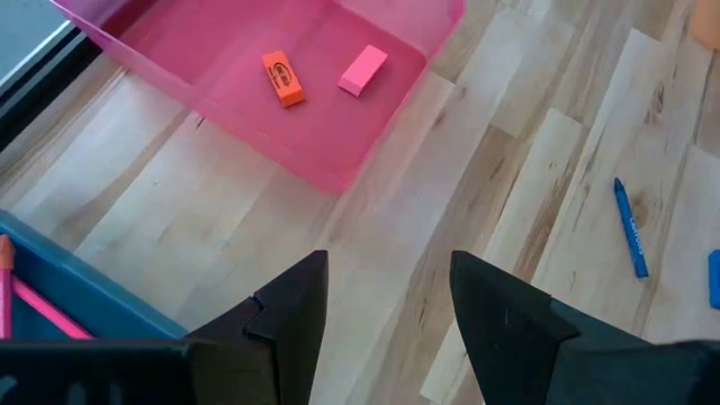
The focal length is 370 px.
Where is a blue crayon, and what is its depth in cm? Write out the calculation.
Pixel: (630, 225)
Edge pixels: (616, 177), (643, 277)
Apparent size = sqrt((643 - 616)^2 + (277 - 177)^2) = 104 px
Actual size: about 9.0 cm
Depth = focal length * actual size / apparent size = 370 * 9.0 / 104 = 32.0 cm
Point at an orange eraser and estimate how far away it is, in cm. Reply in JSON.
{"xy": [285, 78], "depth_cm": 31.4}
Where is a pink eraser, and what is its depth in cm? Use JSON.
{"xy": [360, 69], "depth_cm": 32.5}
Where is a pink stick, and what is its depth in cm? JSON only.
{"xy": [46, 315], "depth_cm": 24.4}
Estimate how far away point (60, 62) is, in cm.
28.7
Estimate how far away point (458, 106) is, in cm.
33.6
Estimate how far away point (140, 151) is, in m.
0.29
